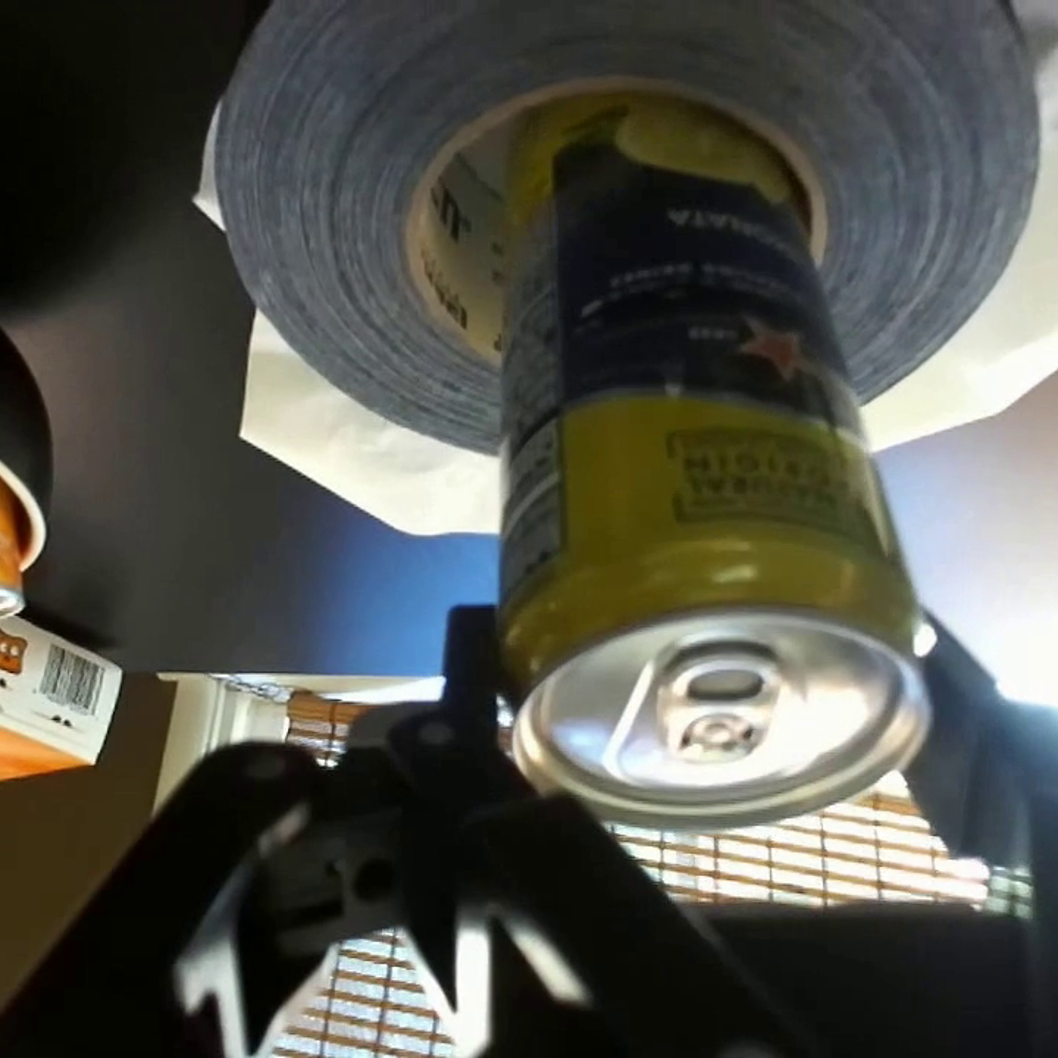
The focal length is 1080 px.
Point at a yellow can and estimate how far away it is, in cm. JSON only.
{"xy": [706, 585], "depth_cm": 12.9}
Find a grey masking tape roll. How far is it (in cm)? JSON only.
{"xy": [882, 90], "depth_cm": 18.2}
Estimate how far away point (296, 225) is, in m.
0.21
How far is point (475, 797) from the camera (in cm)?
11.0
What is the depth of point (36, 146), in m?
0.26
